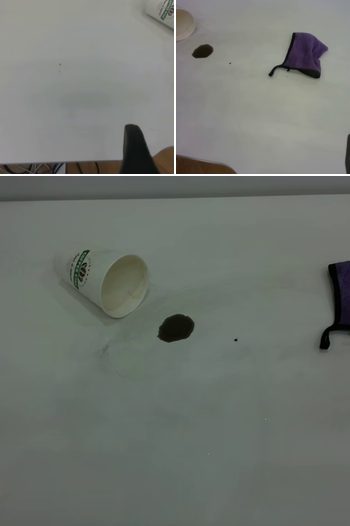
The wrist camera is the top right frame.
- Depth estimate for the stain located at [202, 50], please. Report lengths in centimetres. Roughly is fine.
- Looks like 58cm.
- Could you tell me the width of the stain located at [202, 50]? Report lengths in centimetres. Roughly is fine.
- About 5cm, judging by the image.
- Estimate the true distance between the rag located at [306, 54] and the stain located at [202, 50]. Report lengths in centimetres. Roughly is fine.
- roughly 27cm
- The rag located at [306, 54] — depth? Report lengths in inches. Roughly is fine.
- Around 22in.
